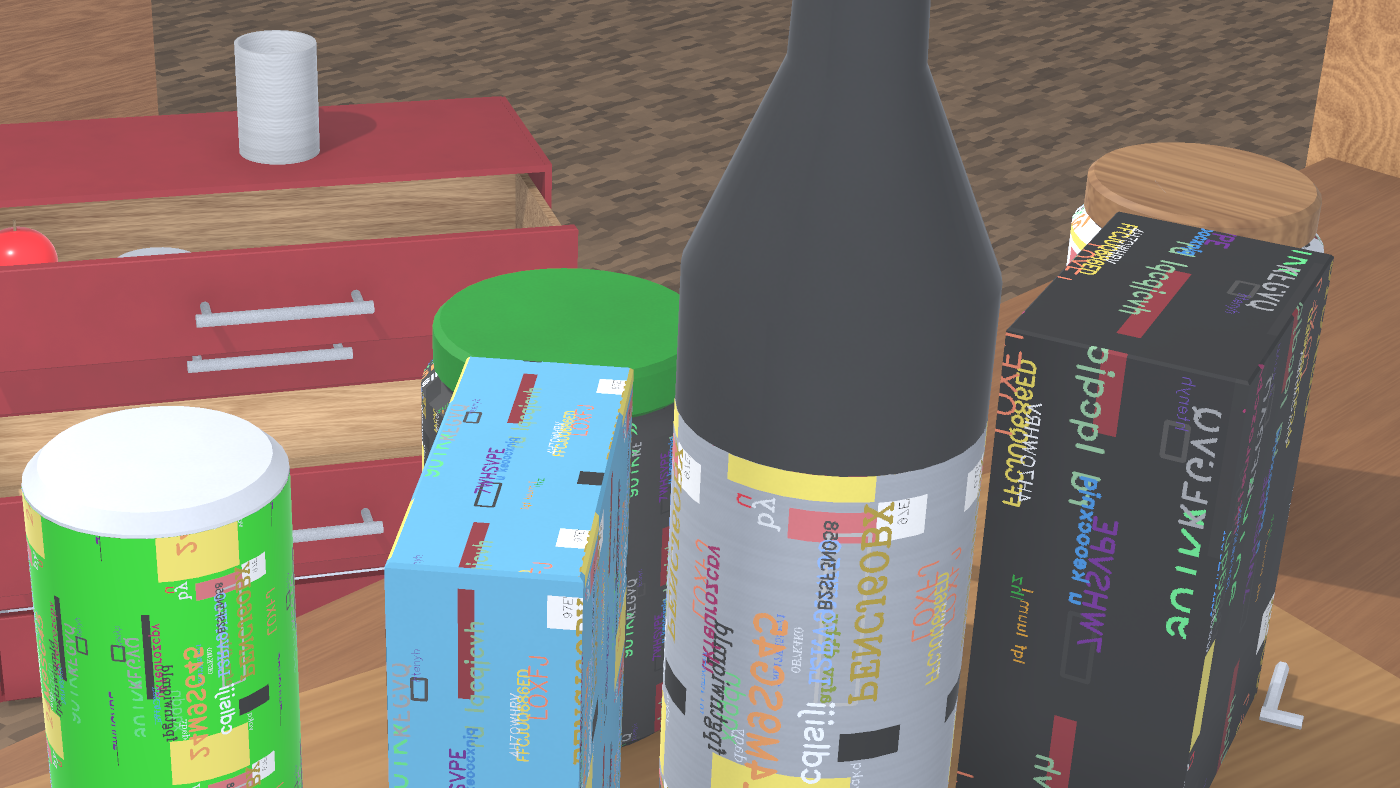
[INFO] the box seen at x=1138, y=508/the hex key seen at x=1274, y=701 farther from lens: the hex key
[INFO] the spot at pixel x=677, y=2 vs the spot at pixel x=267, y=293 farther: the spot at pixel x=677, y=2
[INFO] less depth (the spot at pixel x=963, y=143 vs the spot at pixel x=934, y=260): the spot at pixel x=934, y=260
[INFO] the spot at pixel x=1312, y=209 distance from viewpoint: 77.2 cm
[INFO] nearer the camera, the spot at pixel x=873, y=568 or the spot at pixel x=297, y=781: the spot at pixel x=873, y=568
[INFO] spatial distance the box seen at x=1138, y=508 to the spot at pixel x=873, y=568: 10.3 cm
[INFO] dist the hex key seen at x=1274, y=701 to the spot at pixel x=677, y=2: 380.7 cm
